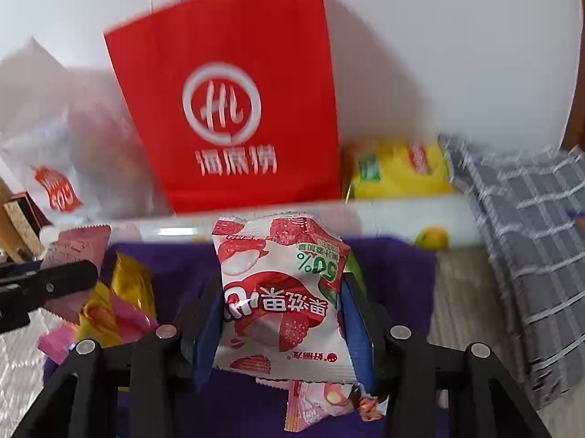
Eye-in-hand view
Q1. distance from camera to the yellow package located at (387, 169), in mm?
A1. 320 mm

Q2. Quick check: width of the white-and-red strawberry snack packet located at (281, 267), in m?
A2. 0.045 m

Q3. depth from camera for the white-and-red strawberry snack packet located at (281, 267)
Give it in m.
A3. 0.104 m

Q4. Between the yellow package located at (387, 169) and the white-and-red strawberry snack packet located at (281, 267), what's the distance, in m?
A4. 0.260 m

